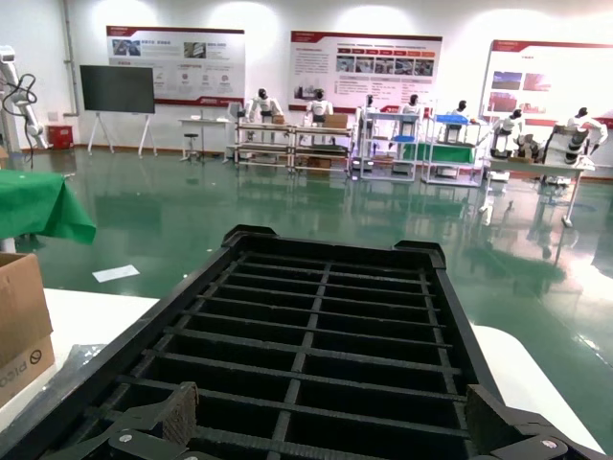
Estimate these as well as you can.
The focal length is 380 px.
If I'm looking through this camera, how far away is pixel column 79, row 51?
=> It's roughly 752.5 centimeters from the lens.
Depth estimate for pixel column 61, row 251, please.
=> Maybe 284.7 centimeters.
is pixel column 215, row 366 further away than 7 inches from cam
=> yes
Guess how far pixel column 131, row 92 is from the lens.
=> The depth is 735.7 centimeters.
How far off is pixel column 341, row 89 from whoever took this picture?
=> Looks like 717.1 centimeters.
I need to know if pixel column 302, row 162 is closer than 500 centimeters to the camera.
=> no
